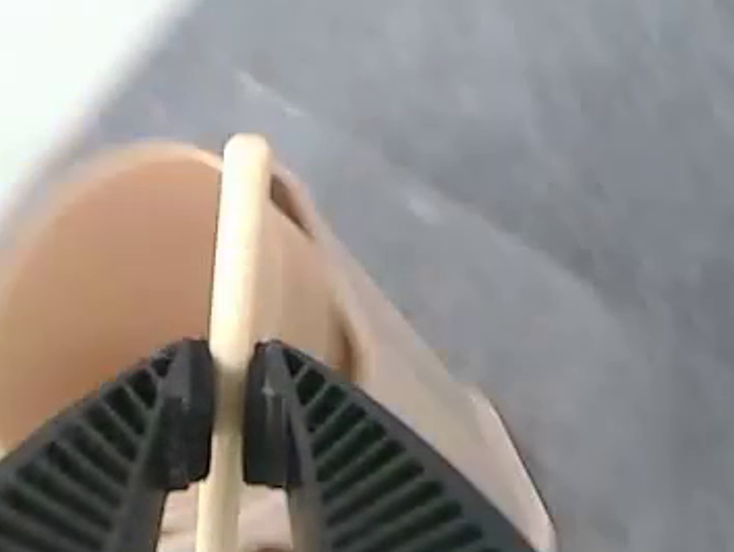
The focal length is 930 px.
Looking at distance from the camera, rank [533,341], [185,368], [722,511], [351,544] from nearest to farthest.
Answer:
[351,544]
[185,368]
[722,511]
[533,341]

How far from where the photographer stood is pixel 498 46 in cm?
40.4

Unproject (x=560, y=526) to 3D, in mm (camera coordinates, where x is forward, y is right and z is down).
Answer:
(314, 62, 80)

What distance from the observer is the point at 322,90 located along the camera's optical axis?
43.5 centimetres

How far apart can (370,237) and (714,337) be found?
5.42 inches

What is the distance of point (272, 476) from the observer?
11.9 centimetres

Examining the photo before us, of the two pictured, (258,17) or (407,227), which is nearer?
(407,227)

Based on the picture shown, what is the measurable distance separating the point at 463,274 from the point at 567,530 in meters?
0.10

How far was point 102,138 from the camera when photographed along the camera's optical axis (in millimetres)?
481

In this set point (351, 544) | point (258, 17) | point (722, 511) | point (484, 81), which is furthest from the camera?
point (258, 17)

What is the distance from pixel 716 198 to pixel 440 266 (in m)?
0.10

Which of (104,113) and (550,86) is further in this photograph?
(104,113)

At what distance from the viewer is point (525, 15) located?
1.329 ft

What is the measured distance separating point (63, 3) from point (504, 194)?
0.24m

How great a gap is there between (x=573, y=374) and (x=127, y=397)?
0.787 ft

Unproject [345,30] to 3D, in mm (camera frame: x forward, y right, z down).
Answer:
(444, -10, -118)

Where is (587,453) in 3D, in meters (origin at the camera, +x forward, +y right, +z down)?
(0.320, 0.072, 0.058)

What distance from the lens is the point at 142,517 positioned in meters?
0.10

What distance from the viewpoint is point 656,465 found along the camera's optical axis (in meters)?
0.31

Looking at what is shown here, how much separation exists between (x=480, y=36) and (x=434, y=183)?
0.241 feet

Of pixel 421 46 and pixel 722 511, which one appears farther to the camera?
pixel 421 46

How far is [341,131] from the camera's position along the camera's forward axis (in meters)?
0.42

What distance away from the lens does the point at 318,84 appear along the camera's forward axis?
437mm
